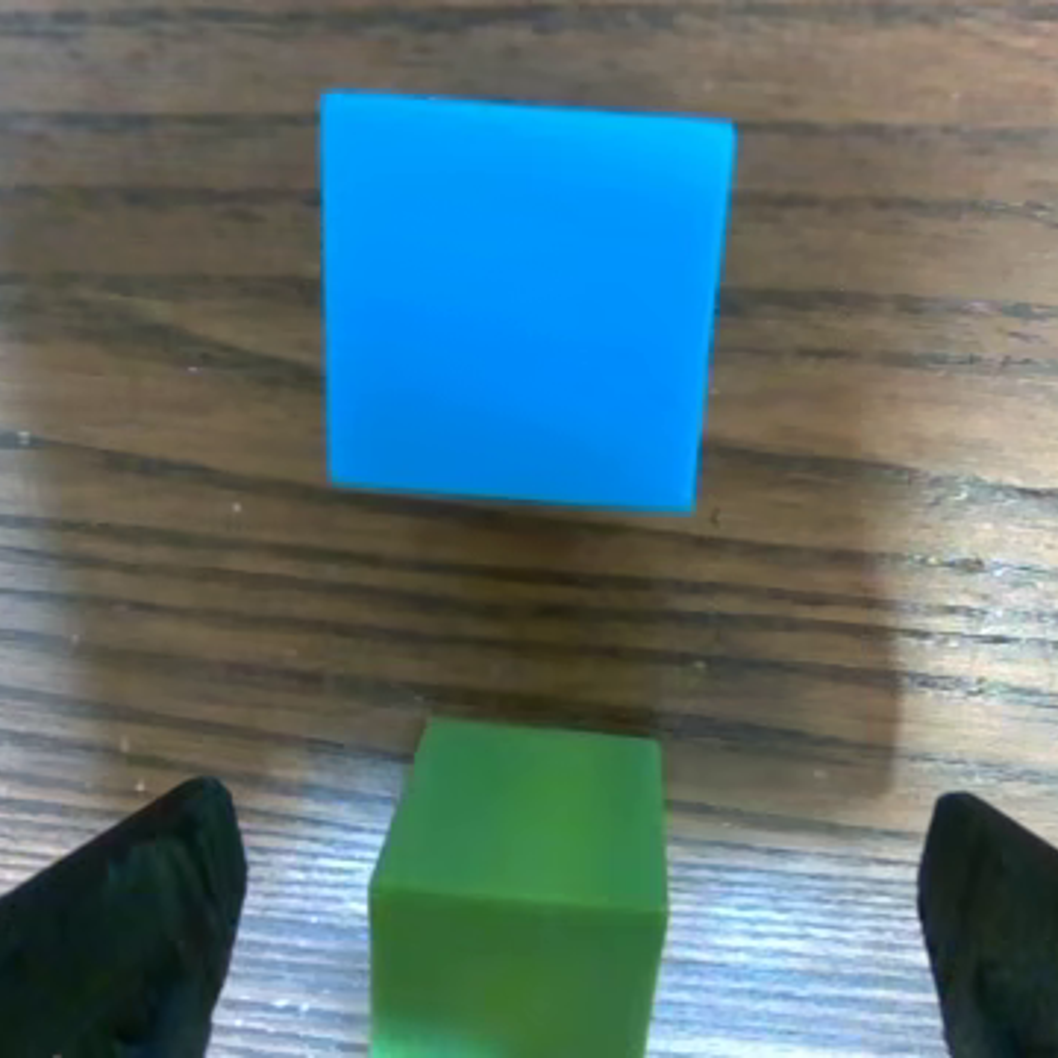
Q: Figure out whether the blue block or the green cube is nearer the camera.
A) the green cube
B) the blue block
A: B)
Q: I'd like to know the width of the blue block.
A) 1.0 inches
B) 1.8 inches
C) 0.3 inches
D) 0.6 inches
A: A)
